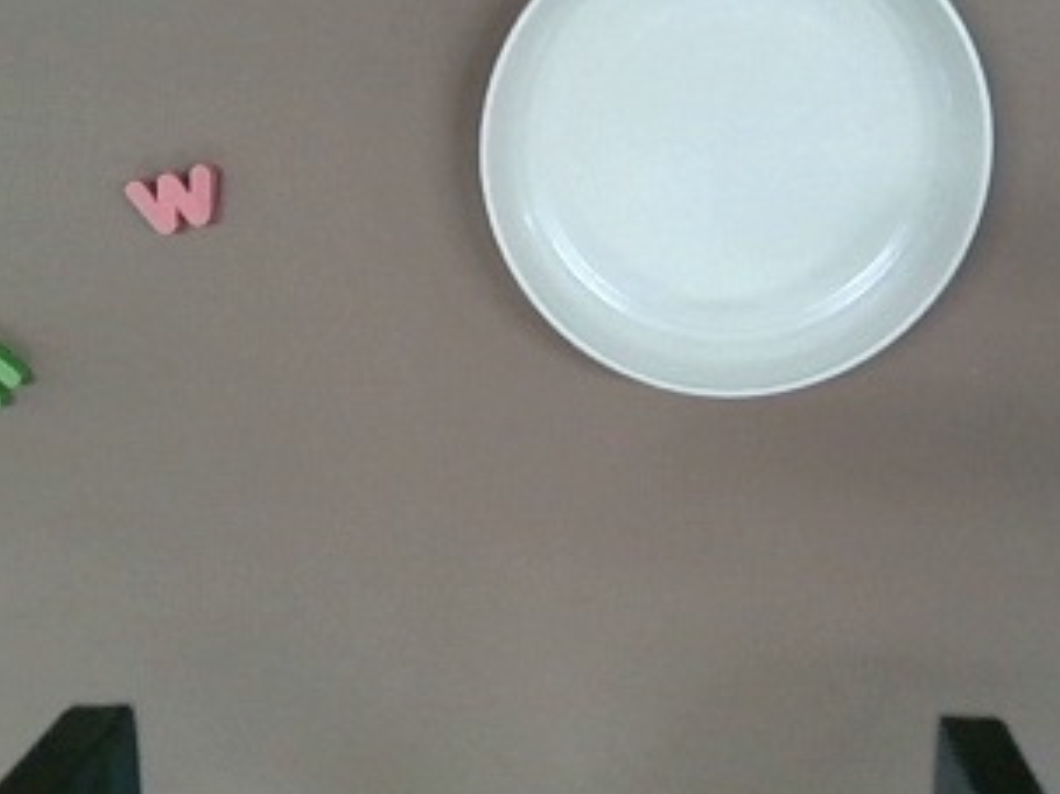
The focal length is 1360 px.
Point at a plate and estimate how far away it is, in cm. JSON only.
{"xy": [736, 117], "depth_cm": 53.8}
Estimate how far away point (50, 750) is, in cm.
13.3
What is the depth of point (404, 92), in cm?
53.9
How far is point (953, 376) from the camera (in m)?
0.574
